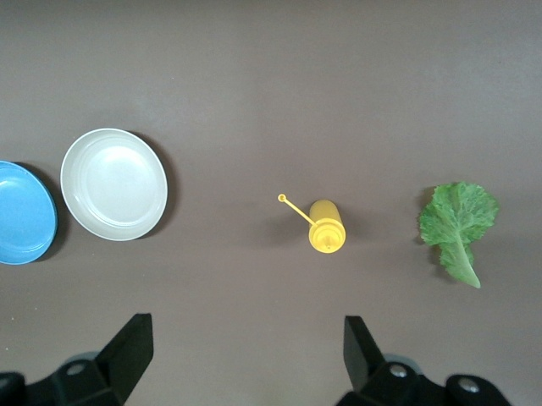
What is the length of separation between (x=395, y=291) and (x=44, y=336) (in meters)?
0.709

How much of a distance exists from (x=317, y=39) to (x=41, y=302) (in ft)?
2.372

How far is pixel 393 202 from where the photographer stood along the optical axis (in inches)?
21.49

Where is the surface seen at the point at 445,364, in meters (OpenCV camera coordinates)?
(0.314, 0.291, 0.590)

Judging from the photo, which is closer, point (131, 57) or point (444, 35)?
point (444, 35)

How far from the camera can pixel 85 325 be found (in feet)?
2.161

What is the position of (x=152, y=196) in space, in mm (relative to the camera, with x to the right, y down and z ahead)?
(-216, -14, 582)

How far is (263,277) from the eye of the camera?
0.596m

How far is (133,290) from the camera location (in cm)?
63.1

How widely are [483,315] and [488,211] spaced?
19.0 centimetres

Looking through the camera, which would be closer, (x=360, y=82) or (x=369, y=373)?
(x=369, y=373)

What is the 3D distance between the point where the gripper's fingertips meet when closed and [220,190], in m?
0.426

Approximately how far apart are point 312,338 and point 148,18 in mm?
626

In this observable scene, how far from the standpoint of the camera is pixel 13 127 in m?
0.593

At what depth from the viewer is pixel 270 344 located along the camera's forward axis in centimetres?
62.1

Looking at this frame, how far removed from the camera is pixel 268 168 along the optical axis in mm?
557

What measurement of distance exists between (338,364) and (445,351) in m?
0.193

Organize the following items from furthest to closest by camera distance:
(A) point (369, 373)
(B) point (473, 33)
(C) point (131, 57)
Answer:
(C) point (131, 57) → (B) point (473, 33) → (A) point (369, 373)

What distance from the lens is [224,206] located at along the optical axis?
1.897ft

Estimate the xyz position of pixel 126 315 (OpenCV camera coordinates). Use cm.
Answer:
(-29.0, 21.9, 64.4)

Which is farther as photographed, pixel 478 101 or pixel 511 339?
pixel 511 339

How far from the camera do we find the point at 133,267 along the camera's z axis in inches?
24.46

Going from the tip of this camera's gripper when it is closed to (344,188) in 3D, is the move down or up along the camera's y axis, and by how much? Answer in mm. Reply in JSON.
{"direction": "up", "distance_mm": 87}

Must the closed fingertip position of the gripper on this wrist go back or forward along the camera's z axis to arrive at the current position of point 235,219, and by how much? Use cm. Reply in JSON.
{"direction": "forward", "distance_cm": 41.7}

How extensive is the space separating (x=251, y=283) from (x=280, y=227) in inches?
4.80

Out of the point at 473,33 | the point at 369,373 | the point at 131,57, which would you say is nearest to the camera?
the point at 369,373

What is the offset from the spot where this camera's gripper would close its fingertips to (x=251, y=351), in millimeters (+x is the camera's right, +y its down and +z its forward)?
(-30, 224, 465)
